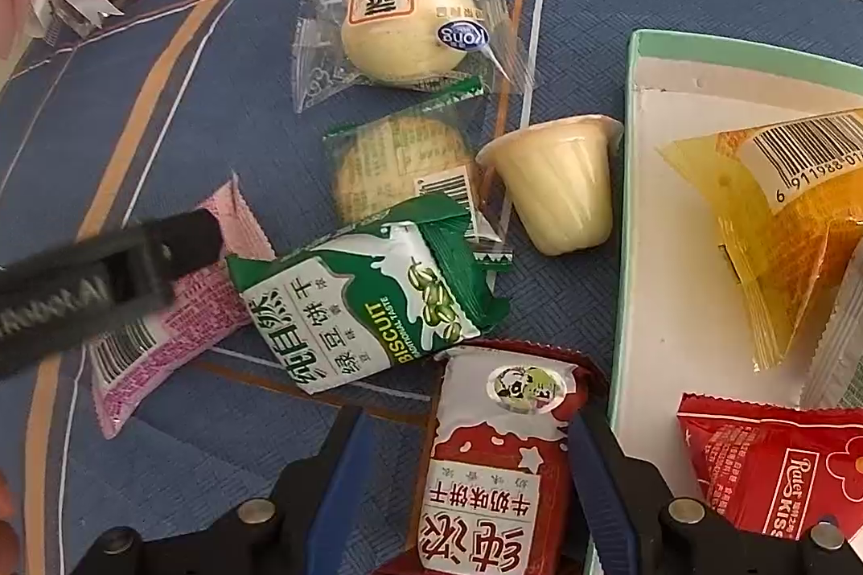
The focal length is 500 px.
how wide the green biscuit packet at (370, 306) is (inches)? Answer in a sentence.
The true width of the green biscuit packet at (370, 306) is 1.6 in.
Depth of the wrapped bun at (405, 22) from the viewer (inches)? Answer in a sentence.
The camera sees the wrapped bun at (405, 22) at a depth of 6.4 in.
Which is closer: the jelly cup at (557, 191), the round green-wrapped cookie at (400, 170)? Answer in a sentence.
In the comparison between the jelly cup at (557, 191) and the round green-wrapped cookie at (400, 170), the closer to the camera is the jelly cup.
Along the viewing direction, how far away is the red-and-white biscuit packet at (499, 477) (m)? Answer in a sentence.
Looking through the camera, the red-and-white biscuit packet at (499, 477) is about 0.123 m away.
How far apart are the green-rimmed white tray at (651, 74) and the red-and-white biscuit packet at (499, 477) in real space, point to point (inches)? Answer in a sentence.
The Euclidean distance from the green-rimmed white tray at (651, 74) to the red-and-white biscuit packet at (499, 477) measures 5.9 in.
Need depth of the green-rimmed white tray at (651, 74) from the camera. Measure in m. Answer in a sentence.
From where the picture was taken, the green-rimmed white tray at (651, 74) is about 0.166 m away.
